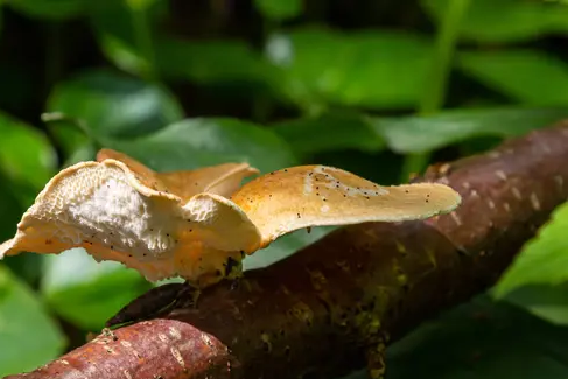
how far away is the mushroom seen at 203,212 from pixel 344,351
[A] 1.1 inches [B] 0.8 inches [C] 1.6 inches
C

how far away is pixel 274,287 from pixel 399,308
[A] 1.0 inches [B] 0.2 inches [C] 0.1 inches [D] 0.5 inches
A

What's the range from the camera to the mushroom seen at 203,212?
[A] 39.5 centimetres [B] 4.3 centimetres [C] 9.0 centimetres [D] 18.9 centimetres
D

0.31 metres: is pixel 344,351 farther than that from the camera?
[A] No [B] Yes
A

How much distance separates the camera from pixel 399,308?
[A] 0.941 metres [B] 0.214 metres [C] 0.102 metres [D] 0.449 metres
B

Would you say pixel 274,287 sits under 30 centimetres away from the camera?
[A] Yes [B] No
A

